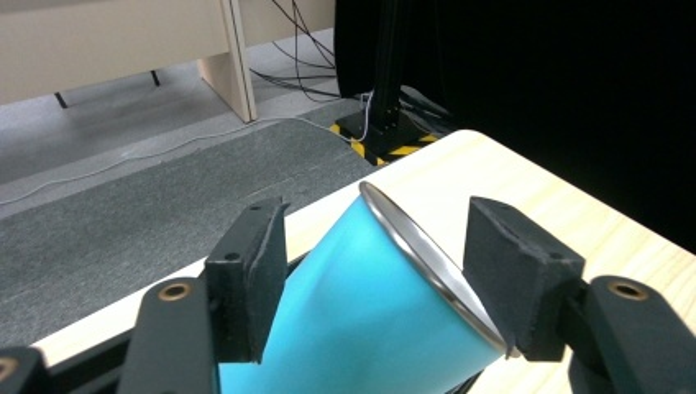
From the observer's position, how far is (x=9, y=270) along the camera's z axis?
1.01 metres

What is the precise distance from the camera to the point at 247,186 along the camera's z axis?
4.205 feet

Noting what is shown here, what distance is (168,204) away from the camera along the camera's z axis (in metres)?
1.21

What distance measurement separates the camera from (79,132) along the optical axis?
1.49 meters

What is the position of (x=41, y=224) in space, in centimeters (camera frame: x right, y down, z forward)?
(-98.4, 8.5, 113.6)

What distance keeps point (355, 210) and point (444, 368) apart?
5.7 cm

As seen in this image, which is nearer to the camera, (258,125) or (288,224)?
(288,224)

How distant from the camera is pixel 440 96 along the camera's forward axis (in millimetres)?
1326

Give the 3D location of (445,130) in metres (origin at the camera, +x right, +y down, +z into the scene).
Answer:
(0.405, -0.278, 1.476)

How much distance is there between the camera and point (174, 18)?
1.18m

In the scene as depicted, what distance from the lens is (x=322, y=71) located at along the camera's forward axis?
193.3cm

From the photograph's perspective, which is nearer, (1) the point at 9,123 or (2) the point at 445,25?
(2) the point at 445,25

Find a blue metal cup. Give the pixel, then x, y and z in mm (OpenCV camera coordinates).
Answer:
(361, 320), at (4, 38, 110)

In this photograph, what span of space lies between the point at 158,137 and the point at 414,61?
3.557ft

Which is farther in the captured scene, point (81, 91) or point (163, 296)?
point (81, 91)

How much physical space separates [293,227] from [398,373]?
23.0cm

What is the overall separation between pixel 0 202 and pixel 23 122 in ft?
1.73

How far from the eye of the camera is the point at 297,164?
54.17 inches
